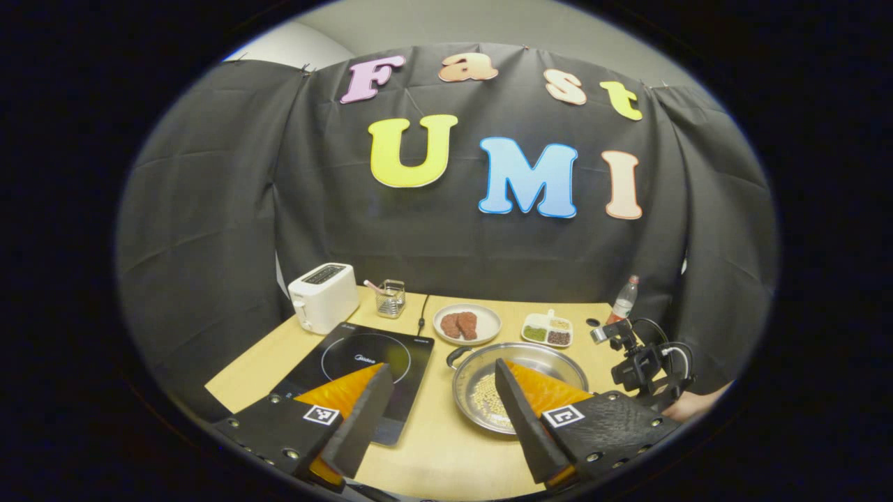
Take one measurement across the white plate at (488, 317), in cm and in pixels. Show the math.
True size: about 21.2 cm
Edges: (432, 324), (501, 324)
Apparent size = 501 - 432 = 69 px
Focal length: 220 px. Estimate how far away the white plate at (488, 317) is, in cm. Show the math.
Distance from the camera = focal length * true size / apparent size = 220 * 21.2 / 69 = 67.6 cm
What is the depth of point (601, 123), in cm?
61.2
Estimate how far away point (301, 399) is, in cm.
7.6
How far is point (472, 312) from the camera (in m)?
0.697
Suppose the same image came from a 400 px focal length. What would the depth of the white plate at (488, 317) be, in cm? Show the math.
Distance from the camera = focal length * true size / apparent size = 400 * 21.2 / 69 = 122.9 cm
